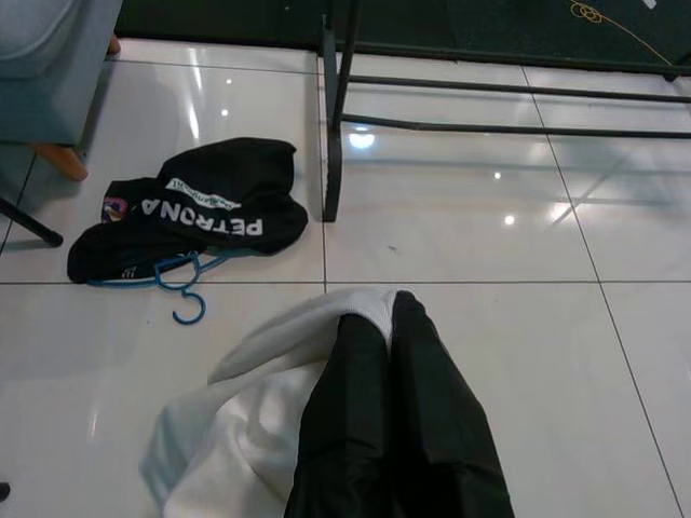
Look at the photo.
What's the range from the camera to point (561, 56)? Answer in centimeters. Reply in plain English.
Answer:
The camera is 111.4 cm from point (561, 56).
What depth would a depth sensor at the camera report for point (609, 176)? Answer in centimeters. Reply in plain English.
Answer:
It's about 100.4 cm away.
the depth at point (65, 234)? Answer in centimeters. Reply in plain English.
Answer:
Its depth is about 74.0 cm.
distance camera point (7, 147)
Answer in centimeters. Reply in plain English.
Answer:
Point (7, 147) sits about 79.2 cm away.
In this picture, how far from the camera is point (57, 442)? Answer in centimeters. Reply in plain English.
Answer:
Its depth is about 61.0 cm.
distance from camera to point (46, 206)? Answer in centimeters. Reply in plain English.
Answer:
Close to 75.9 cm.
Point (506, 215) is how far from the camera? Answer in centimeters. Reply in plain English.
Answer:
Its depth is about 90.8 cm.
